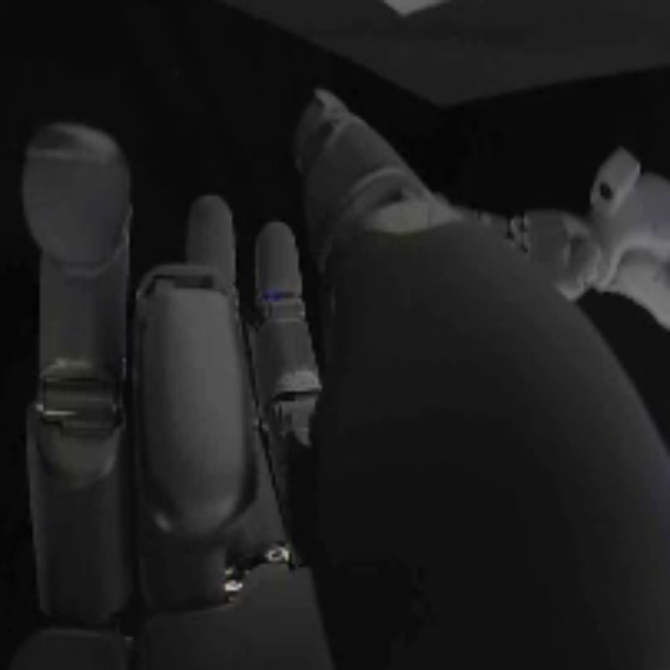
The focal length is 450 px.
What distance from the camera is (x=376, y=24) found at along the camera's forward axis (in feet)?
1.615

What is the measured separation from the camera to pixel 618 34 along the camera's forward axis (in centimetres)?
48.3

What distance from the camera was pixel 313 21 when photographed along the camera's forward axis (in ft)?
1.558

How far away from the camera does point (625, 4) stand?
0.407 m

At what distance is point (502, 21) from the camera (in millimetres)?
482

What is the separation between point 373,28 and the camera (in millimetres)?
502
